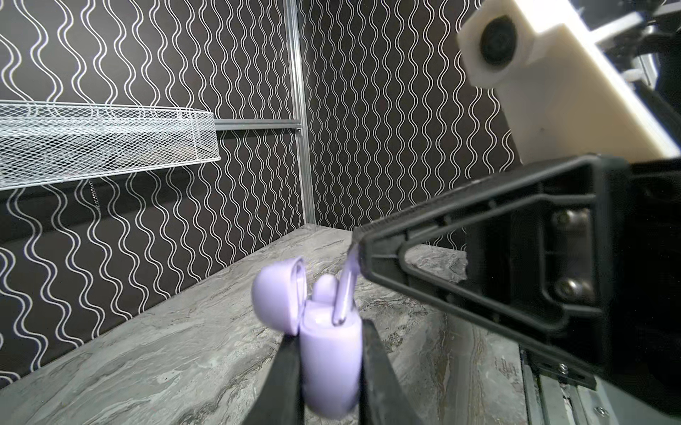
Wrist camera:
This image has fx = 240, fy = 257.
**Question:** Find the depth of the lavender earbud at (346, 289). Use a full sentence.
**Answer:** By my estimate, the lavender earbud at (346, 289) is 0.085 meters from the camera.

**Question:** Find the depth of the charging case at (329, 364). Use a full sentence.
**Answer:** By my estimate, the charging case at (329, 364) is 0.068 meters from the camera.

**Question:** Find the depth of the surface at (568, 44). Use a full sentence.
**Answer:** By my estimate, the surface at (568, 44) is 0.088 meters from the camera.

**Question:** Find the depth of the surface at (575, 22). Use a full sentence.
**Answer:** By my estimate, the surface at (575, 22) is 0.087 meters from the camera.

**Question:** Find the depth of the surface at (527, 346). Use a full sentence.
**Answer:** By my estimate, the surface at (527, 346) is 0.079 meters from the camera.

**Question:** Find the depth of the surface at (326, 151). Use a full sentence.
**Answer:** By my estimate, the surface at (326, 151) is 0.967 meters from the camera.

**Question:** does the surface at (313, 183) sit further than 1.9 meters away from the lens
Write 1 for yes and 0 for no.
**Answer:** 0

